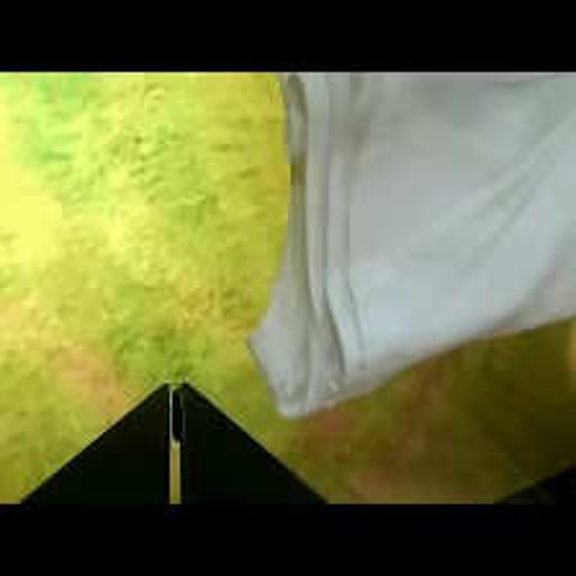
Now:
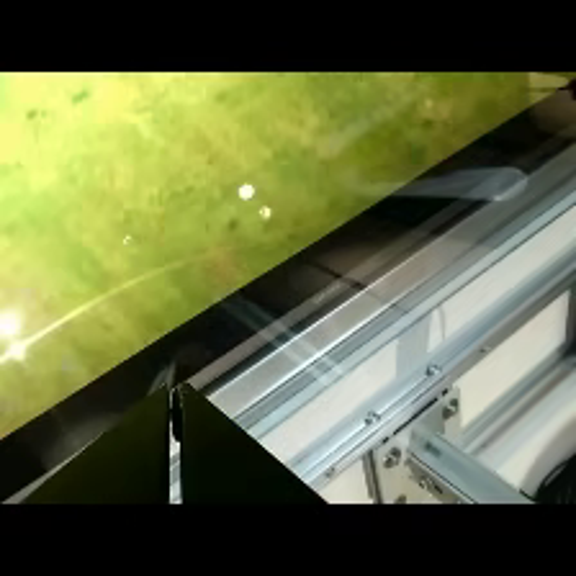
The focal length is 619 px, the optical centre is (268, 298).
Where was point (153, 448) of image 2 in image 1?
on the gripper
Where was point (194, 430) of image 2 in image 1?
on the gripper
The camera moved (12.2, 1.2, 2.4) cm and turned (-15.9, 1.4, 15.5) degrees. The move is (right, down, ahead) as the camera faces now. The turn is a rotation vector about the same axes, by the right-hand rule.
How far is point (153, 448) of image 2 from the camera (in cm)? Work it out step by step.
Same point in image 1: it moves with the camera, so can't triangulate
Depth by eye: about 12.1 cm
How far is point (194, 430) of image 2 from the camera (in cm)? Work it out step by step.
Same point in image 1: it moves with the camera, so can't triangulate
Depth by eye: about 12.9 cm
